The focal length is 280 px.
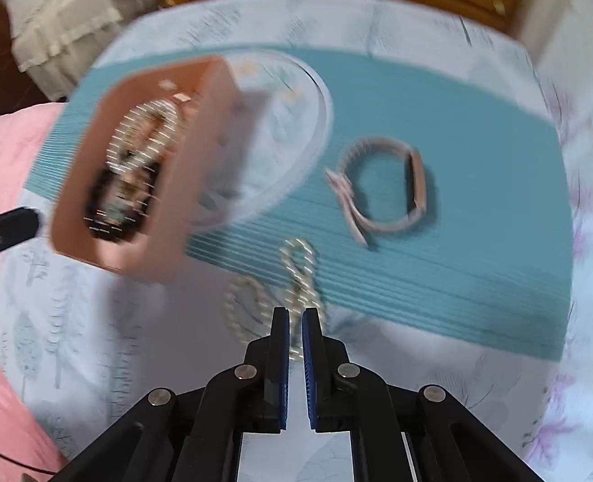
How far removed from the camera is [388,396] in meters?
0.066

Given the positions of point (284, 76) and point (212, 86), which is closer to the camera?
point (212, 86)

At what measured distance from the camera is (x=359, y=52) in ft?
0.784

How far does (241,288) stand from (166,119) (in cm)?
16.7

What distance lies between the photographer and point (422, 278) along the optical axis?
0.555ft

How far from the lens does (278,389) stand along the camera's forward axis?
0.246 ft

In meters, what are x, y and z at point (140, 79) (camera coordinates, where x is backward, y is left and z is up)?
(-0.206, 0.150, 0.158)

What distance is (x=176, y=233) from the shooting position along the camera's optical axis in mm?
184

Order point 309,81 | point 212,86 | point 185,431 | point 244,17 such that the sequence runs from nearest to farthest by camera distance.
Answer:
point 185,431, point 212,86, point 309,81, point 244,17

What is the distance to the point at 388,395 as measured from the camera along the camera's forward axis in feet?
0.219

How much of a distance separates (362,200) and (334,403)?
15.3 centimetres

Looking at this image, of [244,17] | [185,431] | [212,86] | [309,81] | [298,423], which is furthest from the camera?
[244,17]

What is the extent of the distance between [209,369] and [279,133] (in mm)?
186

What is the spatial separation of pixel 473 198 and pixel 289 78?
195 millimetres

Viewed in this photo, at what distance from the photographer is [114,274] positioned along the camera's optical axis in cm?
19.7

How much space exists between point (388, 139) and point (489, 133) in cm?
10.5

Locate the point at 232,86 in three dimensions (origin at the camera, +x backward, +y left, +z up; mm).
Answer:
(-217, 56, 138)

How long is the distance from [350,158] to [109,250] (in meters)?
0.215

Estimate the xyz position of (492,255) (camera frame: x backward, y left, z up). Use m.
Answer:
(-0.167, -0.144, -0.010)

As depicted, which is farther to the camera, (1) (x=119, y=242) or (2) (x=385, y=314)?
(1) (x=119, y=242)

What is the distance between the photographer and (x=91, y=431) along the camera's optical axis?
0.514ft

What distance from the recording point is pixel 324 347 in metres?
0.094

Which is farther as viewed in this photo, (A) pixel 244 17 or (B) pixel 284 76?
(A) pixel 244 17
